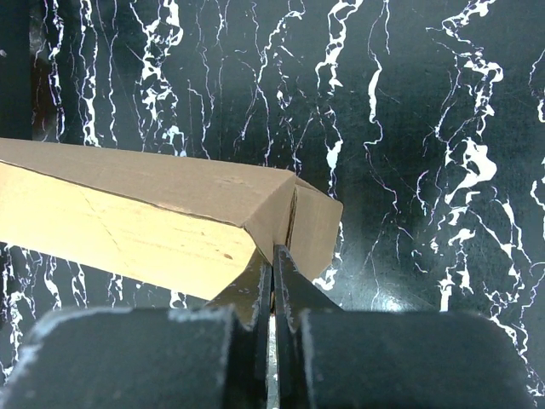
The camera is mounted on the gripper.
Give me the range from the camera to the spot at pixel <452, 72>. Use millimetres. Around 287 millimetres.
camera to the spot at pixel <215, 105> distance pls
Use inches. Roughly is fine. Around 14 inches.
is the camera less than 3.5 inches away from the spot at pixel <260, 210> No.
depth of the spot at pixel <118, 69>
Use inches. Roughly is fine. Around 16 inches.
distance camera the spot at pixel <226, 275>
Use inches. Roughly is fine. Around 6 inches.
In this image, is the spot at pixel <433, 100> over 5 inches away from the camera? Yes.
